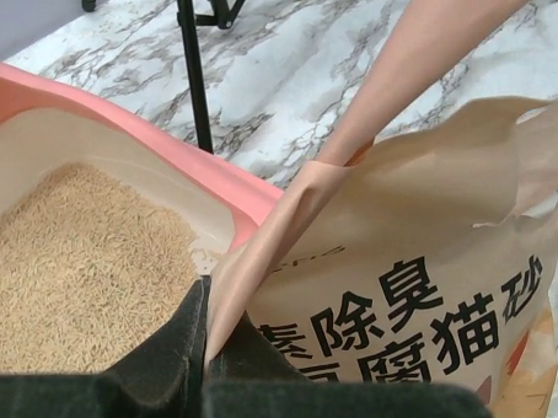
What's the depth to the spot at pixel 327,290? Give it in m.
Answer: 0.153 m
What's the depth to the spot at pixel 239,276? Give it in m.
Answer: 0.097 m
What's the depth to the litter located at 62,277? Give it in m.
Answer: 0.412 m
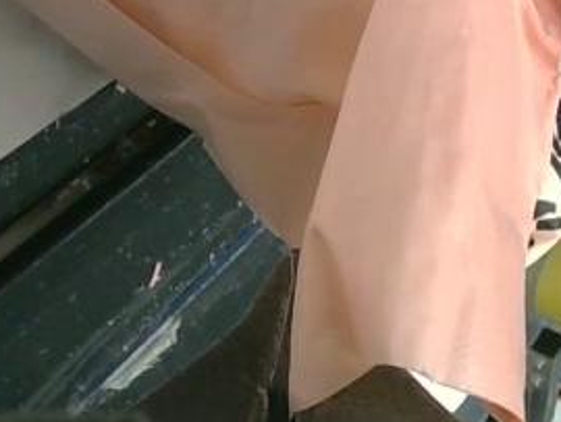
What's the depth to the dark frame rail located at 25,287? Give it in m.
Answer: 0.246 m
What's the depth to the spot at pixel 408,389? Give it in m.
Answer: 0.087 m
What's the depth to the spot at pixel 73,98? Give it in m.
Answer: 0.233 m
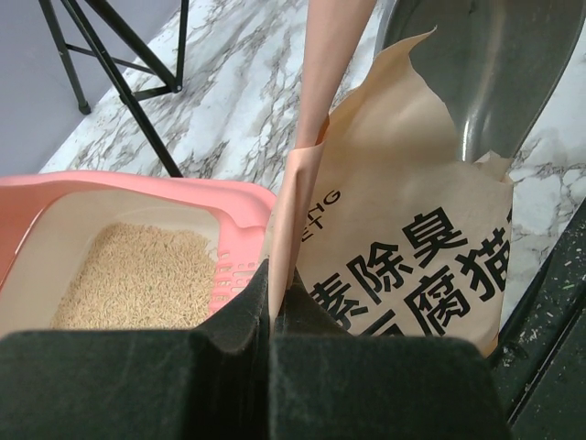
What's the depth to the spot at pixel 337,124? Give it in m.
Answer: 0.133 m
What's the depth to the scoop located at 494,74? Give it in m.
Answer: 0.156 m
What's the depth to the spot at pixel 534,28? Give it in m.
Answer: 0.143 m
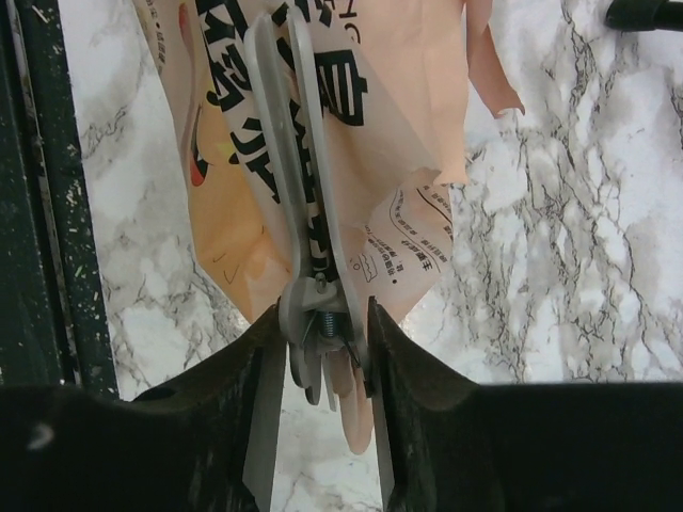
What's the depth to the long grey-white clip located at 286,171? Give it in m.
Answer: 0.110 m
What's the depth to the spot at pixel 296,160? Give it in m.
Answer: 0.112 m
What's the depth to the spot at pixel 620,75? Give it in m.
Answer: 0.247 m
